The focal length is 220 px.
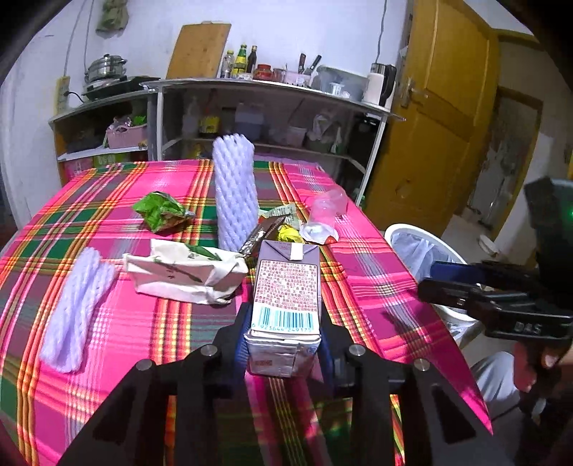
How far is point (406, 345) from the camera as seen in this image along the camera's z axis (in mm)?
160

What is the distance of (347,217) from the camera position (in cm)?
32.1

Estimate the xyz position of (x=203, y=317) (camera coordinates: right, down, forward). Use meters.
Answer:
(-0.061, 0.051, 0.155)

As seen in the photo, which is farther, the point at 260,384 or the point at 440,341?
the point at 440,341

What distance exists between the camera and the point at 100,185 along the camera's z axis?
28.7cm

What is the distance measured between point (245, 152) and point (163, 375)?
171 mm

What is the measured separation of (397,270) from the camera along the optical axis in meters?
0.242

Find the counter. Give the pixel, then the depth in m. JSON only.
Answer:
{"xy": [376, 286], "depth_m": 0.215}

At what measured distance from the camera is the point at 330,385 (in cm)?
7.0

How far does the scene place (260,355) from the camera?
0.336 feet

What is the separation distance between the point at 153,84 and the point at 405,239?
1063 mm

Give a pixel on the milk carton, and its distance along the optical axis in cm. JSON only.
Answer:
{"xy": [284, 297], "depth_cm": 10.8}

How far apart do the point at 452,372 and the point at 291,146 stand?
1.210 metres

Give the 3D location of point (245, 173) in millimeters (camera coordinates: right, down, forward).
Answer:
(-33, -66, 178)

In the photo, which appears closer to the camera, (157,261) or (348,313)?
(157,261)

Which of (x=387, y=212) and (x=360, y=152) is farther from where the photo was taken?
(x=387, y=212)

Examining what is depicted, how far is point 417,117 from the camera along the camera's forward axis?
2.896ft

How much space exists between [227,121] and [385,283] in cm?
118.9

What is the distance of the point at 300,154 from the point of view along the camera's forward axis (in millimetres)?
1206
